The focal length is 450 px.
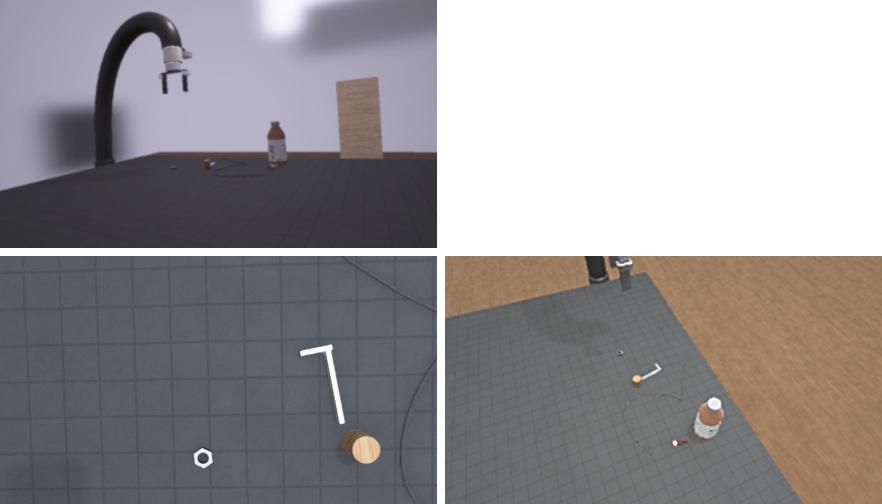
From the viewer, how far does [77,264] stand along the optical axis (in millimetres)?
413

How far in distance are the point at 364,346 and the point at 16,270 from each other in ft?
1.08

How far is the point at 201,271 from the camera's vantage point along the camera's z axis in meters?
0.41

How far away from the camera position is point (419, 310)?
1.345 ft

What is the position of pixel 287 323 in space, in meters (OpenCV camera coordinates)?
(0.063, -0.051, 0.413)

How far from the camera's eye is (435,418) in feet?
1.36

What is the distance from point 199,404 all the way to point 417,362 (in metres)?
0.20

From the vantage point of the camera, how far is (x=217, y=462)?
0.42 meters

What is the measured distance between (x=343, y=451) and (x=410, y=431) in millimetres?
64

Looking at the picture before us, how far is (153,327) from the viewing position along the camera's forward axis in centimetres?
41.6

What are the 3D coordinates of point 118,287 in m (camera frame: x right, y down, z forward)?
(-0.093, -0.085, 0.414)

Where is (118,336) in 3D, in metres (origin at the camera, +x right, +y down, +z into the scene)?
(-0.093, -0.041, 0.417)

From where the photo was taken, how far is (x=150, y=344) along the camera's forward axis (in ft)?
1.37

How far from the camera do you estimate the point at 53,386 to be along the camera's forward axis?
16.57 inches

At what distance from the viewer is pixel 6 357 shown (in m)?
0.42
